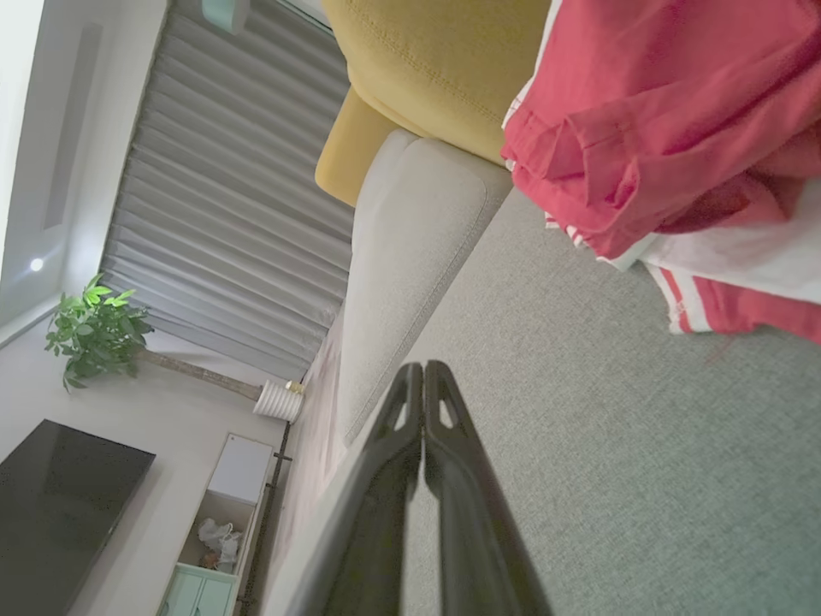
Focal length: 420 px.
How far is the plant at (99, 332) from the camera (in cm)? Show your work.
Real size ≈ 73.8 cm
Edge pixels: (55, 353), (147, 311)
Apparent size = √((147 - 55)² + (353 - 311)²) = 101 px
Depth = focal length × real size / apparent size = 420 × 73.8 / 101 = 306.9 cm
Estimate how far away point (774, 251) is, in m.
0.140
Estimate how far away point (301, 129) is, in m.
3.415
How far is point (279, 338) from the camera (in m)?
4.244
